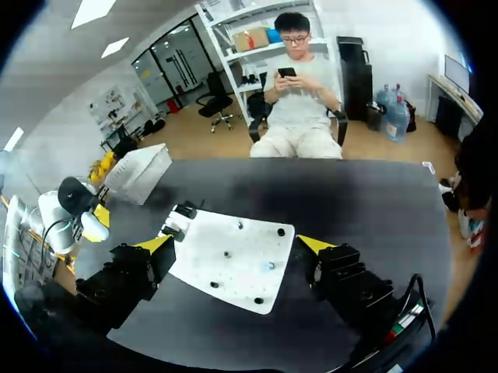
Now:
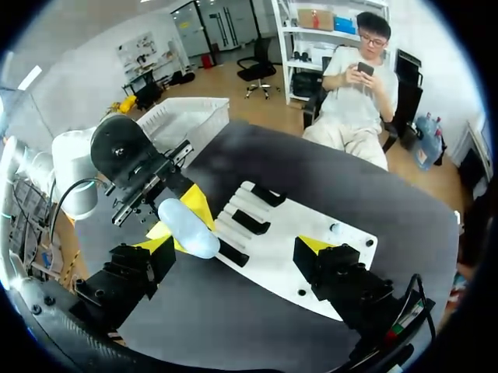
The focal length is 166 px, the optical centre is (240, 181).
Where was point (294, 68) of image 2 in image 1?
[247, 92]
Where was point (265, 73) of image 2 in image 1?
[223, 105]
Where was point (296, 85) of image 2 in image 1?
[252, 108]
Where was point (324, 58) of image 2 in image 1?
[261, 75]
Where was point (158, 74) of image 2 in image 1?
[131, 126]
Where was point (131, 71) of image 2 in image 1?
[106, 128]
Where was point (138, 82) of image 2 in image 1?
[114, 138]
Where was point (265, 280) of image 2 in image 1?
[188, 277]
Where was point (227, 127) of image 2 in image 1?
[171, 166]
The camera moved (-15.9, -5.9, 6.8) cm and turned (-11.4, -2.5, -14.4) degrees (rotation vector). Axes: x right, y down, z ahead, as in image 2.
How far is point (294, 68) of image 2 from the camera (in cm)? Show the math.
In image 1: (247, 92)
Lens distortion: too large to triangulate
Depth: about 164.5 cm
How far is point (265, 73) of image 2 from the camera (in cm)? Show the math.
In image 1: (223, 105)
Lens distortion: too large to triangulate
Depth: about 180.5 cm
